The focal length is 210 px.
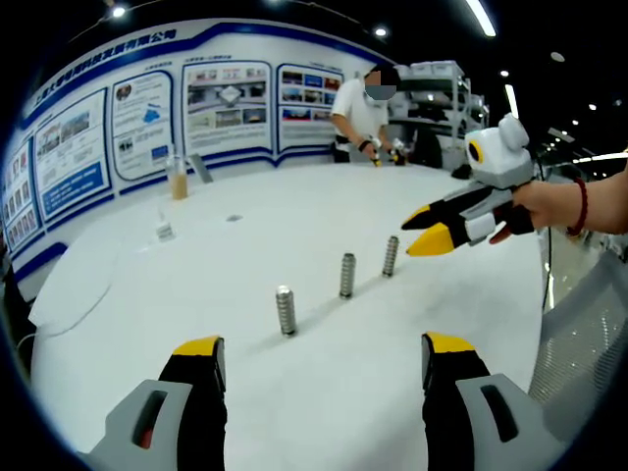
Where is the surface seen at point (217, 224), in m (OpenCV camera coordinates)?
(-0.236, -0.038, 0.442)

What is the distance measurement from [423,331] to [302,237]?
26.0 cm

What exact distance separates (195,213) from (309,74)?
236.9 centimetres

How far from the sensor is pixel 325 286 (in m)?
0.263

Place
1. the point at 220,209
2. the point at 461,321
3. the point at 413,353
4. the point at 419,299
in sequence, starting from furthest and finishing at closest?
1. the point at 220,209
2. the point at 419,299
3. the point at 461,321
4. the point at 413,353

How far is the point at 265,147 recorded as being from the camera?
2.067 m

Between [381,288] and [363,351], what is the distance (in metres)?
0.098

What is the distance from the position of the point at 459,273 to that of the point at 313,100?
99.93 inches

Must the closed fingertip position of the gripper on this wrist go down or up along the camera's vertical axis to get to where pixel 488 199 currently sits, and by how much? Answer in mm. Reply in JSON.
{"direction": "up", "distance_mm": 101}

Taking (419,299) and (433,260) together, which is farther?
(433,260)

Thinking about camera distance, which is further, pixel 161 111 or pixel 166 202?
pixel 161 111

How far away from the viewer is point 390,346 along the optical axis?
0.580 ft

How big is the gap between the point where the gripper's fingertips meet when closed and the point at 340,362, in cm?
7.4

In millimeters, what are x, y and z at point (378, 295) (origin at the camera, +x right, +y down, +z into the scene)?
(73, 68, 244)

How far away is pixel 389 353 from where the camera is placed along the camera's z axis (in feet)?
0.559

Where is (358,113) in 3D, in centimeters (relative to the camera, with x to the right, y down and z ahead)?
(28.1, -90.6, 126.6)

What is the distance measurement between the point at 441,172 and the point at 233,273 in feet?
5.293

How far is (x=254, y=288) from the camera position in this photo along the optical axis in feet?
0.837

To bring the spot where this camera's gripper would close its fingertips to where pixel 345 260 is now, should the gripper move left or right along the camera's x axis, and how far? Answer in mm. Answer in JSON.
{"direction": "right", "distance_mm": 25}

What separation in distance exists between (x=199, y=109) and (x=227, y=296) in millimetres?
2084

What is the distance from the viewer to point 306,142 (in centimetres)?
232.1

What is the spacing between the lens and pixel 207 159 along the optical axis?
1.759m

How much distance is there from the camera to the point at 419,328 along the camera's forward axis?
7.61 inches

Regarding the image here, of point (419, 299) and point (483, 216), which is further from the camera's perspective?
point (419, 299)

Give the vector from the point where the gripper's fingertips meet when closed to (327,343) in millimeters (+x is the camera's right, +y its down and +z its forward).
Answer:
(4, 42, 69)

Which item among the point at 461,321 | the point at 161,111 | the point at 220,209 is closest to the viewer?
the point at 461,321

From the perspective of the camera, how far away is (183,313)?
0.206m
